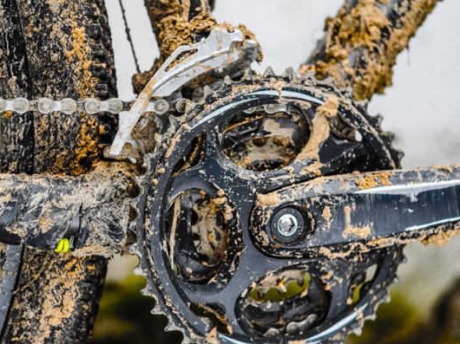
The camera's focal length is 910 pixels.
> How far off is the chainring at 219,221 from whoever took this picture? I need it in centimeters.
about 53.9 centimeters
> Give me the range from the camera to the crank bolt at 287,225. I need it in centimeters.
about 52.5 centimeters
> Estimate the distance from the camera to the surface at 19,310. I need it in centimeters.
about 55.2 centimeters
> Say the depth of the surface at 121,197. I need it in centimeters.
about 52.0 centimeters
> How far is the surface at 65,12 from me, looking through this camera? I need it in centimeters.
about 54.0 centimeters
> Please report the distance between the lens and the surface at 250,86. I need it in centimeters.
about 51.5 centimeters
